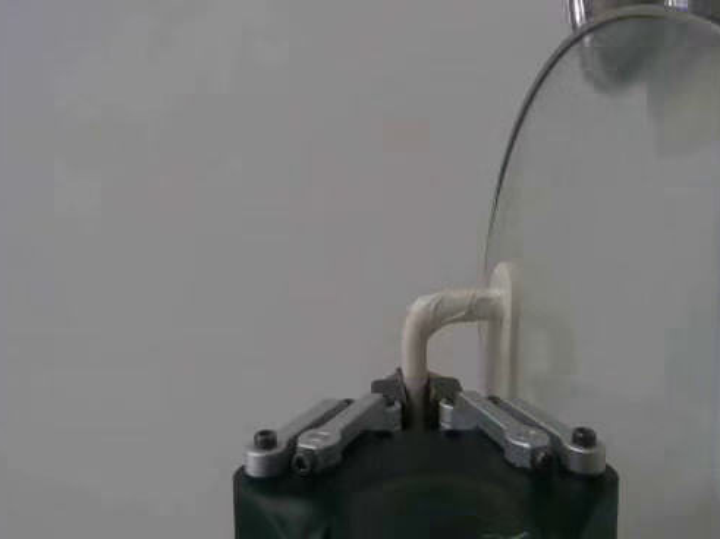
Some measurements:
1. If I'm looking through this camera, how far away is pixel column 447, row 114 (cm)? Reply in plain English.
Somewhere near 54.2 cm.
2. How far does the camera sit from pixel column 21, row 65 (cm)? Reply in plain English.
I'd say 57.1 cm.
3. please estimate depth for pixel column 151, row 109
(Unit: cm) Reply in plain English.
It's 57.1 cm away.
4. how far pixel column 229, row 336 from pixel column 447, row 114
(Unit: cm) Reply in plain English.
37.5 cm
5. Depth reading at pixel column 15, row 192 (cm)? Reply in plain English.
It's about 60.0 cm away.
